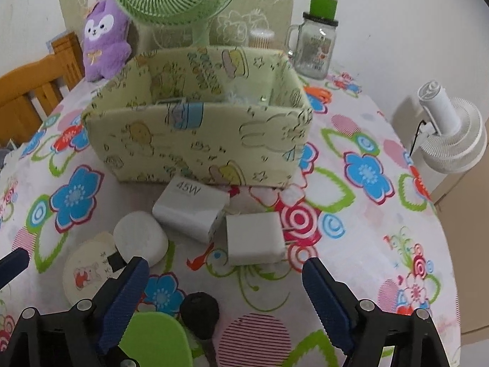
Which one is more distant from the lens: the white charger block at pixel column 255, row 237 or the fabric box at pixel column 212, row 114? white charger block
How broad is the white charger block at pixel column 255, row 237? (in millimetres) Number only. 45
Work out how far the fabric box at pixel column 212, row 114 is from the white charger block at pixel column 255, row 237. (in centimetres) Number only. 9.8
